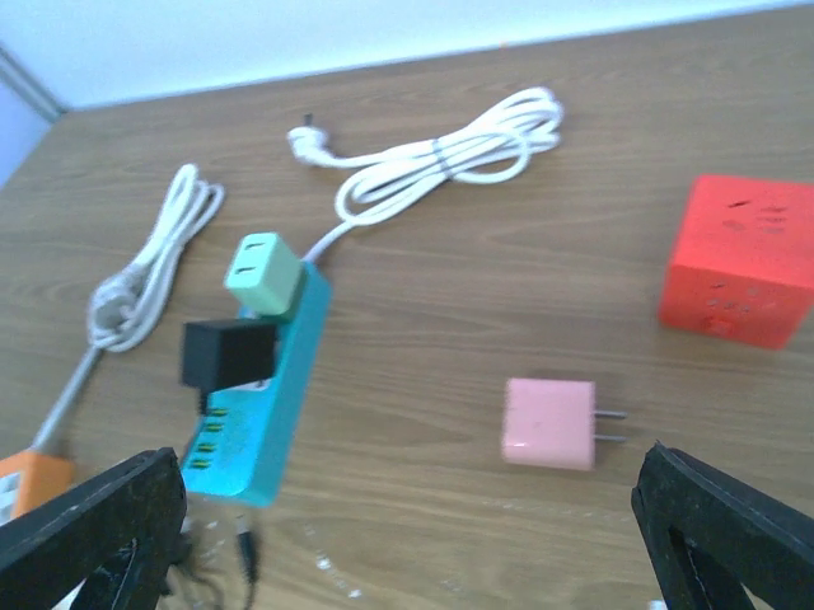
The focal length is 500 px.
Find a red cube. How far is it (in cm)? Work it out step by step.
Pixel: (739, 285)
Endpoints: (729, 339), (760, 180)
Span in pixels = √((760 - 729)² + (339 - 180)²) = 162 px
Actual span ≈ 8.0 cm
Depth = focal length · actual span / span in pixels = 500 · 8.0 / 162 = 24.7 cm
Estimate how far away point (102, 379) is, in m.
0.388
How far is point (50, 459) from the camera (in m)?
0.334
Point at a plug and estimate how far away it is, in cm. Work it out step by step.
Pixel: (263, 276)
Endpoints: (253, 310), (282, 241)
Span in pixels = √((282 - 253)² + (310 - 241)²) = 75 px
Actual span ≈ 4.6 cm
Depth = focal length · actual span / span in pixels = 500 · 4.6 / 75 = 30.7 cm
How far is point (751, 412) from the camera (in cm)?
24.2
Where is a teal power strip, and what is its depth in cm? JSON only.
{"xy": [242, 444], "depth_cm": 28.3}
